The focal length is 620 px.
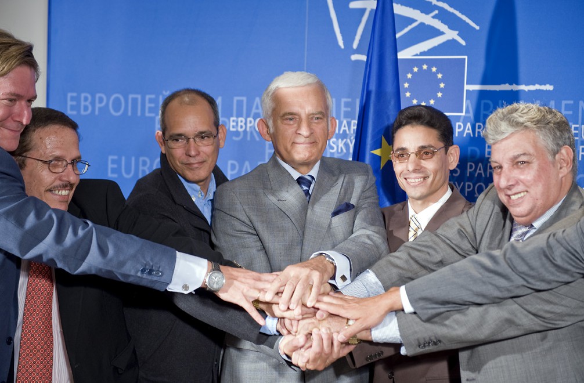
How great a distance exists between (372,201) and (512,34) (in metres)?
2.20

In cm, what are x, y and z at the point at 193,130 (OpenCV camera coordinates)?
(-50, -31, 315)

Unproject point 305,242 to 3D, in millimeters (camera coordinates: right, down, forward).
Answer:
(57, 222, 2689)

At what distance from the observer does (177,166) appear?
3.16 meters

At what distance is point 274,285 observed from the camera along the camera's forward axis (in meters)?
2.60

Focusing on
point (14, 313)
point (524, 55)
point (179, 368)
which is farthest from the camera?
point (524, 55)

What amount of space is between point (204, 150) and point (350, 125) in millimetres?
1691

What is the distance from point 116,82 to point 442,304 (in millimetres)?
3324

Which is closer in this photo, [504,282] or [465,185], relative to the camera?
[504,282]

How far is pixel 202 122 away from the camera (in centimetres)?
317

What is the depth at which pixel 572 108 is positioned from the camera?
432 centimetres

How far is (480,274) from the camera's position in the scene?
2.31 meters

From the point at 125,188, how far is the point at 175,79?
36.0 inches

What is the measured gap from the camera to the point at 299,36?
4.61 m

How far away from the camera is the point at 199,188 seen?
10.5 feet

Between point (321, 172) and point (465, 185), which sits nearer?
point (321, 172)

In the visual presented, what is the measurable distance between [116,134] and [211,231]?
2.19 metres

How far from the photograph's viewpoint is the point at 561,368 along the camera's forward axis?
7.29ft

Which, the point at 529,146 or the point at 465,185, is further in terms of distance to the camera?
the point at 465,185

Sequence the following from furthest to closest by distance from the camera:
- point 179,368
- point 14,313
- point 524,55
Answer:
point 524,55
point 179,368
point 14,313

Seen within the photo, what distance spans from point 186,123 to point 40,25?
2378 mm

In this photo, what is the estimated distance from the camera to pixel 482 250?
253cm

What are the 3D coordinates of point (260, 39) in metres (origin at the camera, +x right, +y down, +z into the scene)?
(-0.24, -1.14, 4.65)
